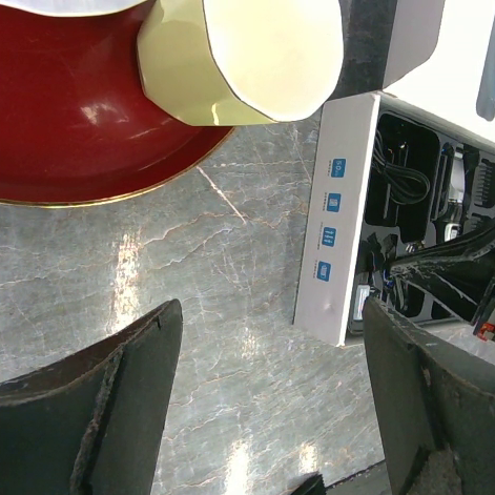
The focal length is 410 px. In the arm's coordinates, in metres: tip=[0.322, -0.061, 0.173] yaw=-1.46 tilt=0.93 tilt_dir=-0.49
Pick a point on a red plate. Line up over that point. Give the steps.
Red plate: pixel (44, 116)
Where the gripper would land: (128, 251)
Offset right in the image ~ -0.046 m
Offset up in the image ~ 0.084 m
Image right, in the arm's axes = (cos(yaw), sin(yaw)) = (cos(-1.46), sin(-1.46)) = (0.111, -0.994)
Image up, in the arm's axes = (-sin(yaw), cos(yaw)) = (0.994, 0.111)
Move = offset right * image right + offset up * image up = -0.046 * (0.111, -0.994) + 0.084 * (0.994, 0.111) = (0.078, 0.055) m
Target = tip + move = (0.322, -0.061) + (0.078, 0.055) = (0.400, -0.006) m
Distance to move = sqrt(0.078**2 + 0.055**2) = 0.095 m
Lined up to begin with (within 0.02 m)? 0.095 >= 0.02, so no
